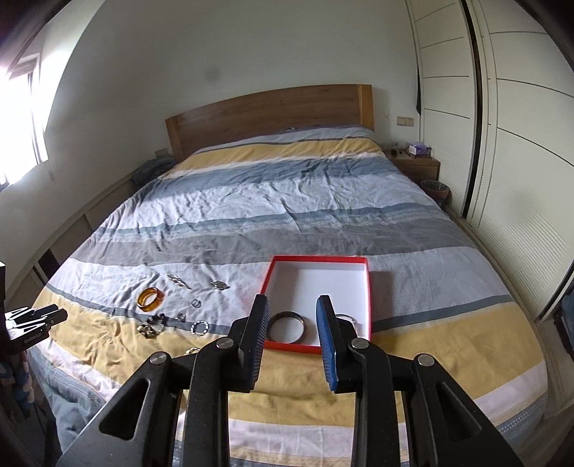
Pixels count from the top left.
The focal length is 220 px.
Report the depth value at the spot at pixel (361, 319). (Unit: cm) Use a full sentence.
In camera coordinates, the spot at pixel (361, 319) has a depth of 38.0 cm.

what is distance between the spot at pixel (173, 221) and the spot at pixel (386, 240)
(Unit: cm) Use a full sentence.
The direct distance between the spot at pixel (173, 221) and the spot at pixel (386, 240) works out to 79.2 cm.

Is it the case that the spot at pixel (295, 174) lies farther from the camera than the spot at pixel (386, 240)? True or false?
true

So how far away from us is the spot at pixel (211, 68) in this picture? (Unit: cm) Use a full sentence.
The depth of the spot at pixel (211, 68) is 137.7 cm.

